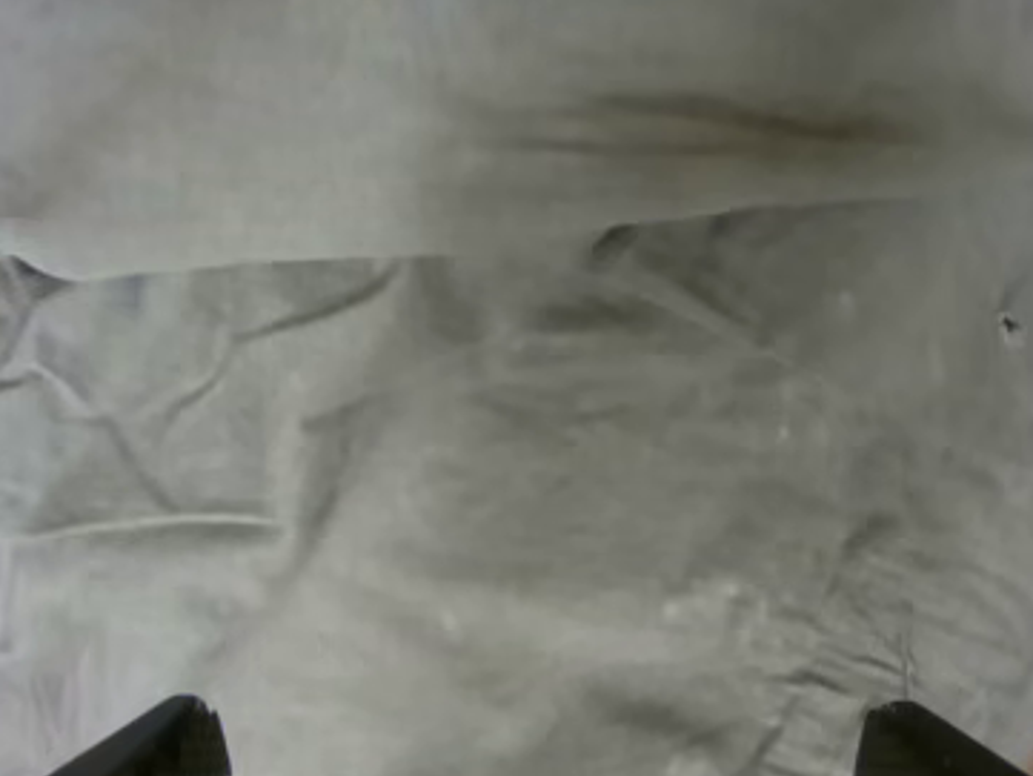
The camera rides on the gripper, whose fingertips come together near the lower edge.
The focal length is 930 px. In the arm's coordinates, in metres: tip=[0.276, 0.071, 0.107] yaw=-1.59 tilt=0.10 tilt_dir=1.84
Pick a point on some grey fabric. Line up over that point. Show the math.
Grey fabric: pixel (665, 479)
Where the gripper would land: (591, 333)
Error right in the image ≈ 0.018 m
Error up in the image ≈ -0.035 m
Image right, in the arm's axes = (cos(yaw), sin(yaw)) = (cos(-1.59), sin(-1.59)) = (-0.019, -1.000)
Image up, in the arm's axes = (-sin(yaw), cos(yaw)) = (1.000, -0.019)
Move = error right * image right + error up * image up = 0.018 * (-0.019, -1.000) + (-0.035) * (1.000, -0.019) = (-0.035, -0.017) m
Target = tip + move = (0.276, 0.071) + (-0.035, -0.017) = (0.241, 0.054) m
Distance to move = sqrt((-0.035)^2 + (-0.017)^2) = 0.039 m
Already lined up (within 0.02 m)? 0.039 >= 0.02, so no
